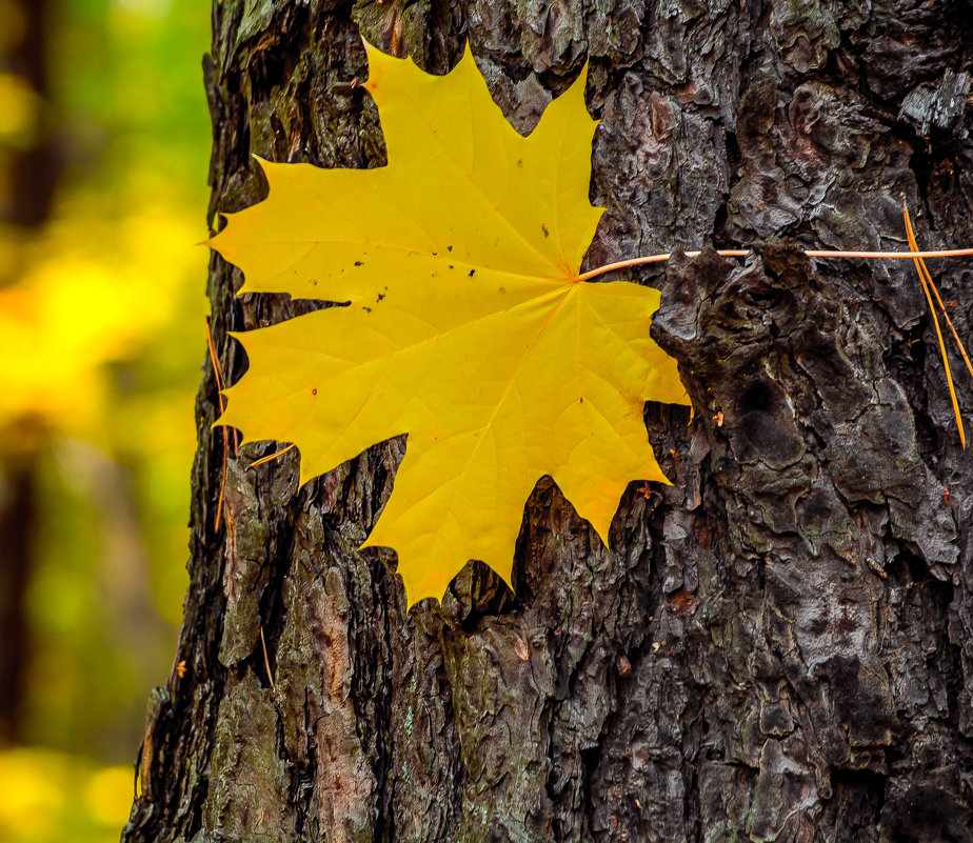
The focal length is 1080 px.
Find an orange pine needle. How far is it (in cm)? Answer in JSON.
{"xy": [936, 322], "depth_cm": 24.2}
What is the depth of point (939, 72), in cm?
24.1
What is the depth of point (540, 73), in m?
0.258
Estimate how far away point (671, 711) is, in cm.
24.6
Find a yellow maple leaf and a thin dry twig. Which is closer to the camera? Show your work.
Yellow maple leaf: pixel (451, 322), depth: about 24.6 cm
Thin dry twig: pixel (266, 662), depth: about 28.6 cm
Depths: 24.6 < 28.6
Closer: yellow maple leaf
